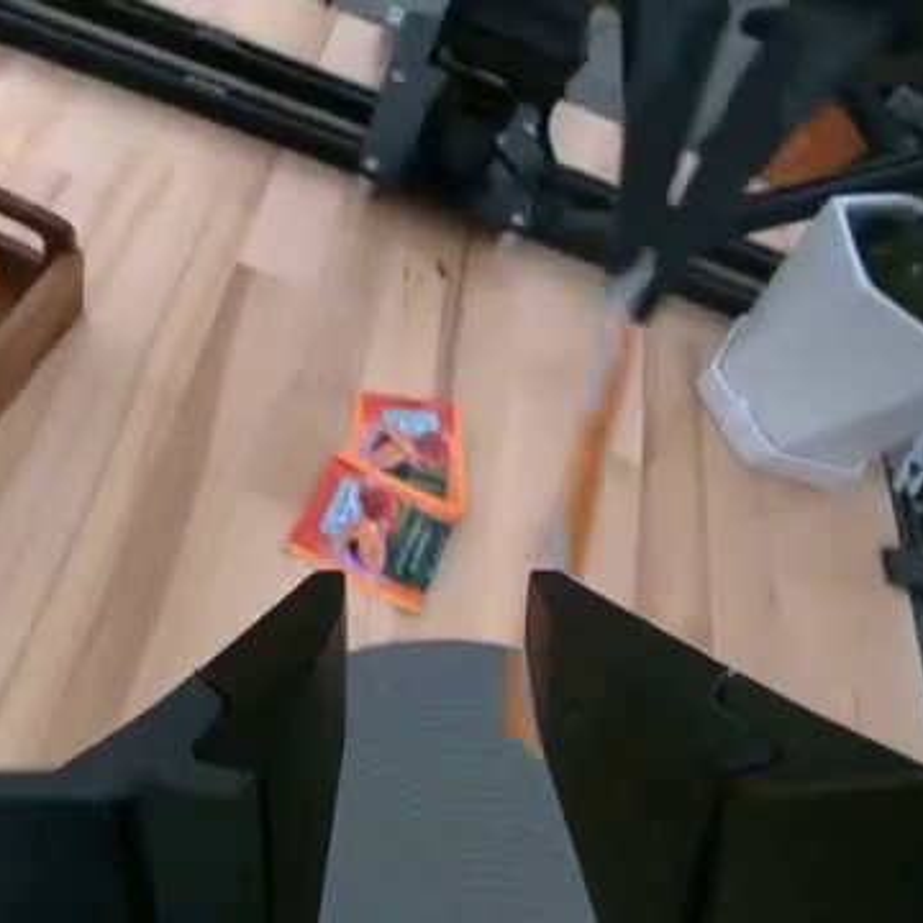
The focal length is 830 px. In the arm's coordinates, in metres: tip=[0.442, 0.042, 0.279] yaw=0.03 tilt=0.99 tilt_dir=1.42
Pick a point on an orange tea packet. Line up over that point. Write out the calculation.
Orange tea packet: at (406, 432)
Spot straight below the gripper: (202, 908)
Offset right in the image ≈ 0.085 m
Offset up in the image ≈ 0.246 m
Image right, in the arm's axes = (cos(yaw), sin(yaw)) = (cos(0.03), sin(0.03)) = (1.000, 0.030)
Image up, in the arm's axes = (-sin(yaw), cos(yaw)) = (-0.030, 1.000)
Move = offset right × image right + offset up × image up = 0.085 × (1.000, 0.030) + 0.246 × (-0.030, 1.000) = (0.078, 0.249) m
Target = tip + move = (0.442, 0.042) + (0.078, 0.249) = (0.520, 0.291) m
Length of the move = √(0.078² + 0.249²) = 0.261 m
Already lined up (within 0.02 m)? 0.261 ≥ 0.02, so no
